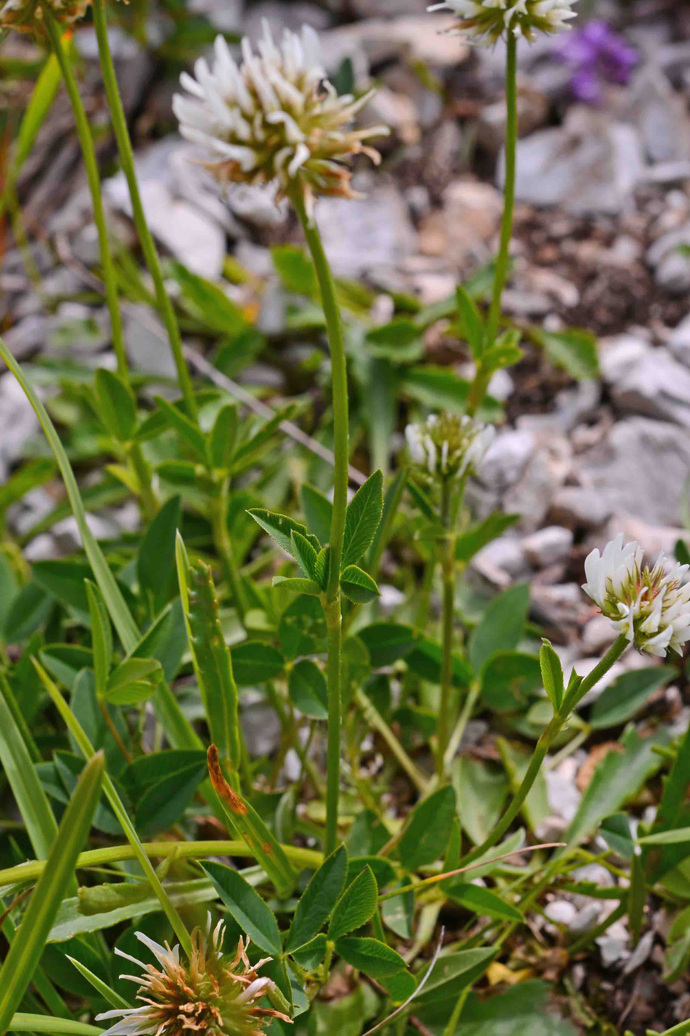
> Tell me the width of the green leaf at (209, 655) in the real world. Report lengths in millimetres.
Probably around 6 millimetres.
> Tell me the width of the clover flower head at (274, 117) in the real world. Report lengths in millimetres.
Probably around 28 millimetres.
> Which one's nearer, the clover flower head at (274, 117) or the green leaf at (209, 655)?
The clover flower head is in front.
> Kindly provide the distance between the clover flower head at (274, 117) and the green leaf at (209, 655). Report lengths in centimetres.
roughly 8.2 centimetres
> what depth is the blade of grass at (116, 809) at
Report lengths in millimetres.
Roughly 196 millimetres from the viewpoint.
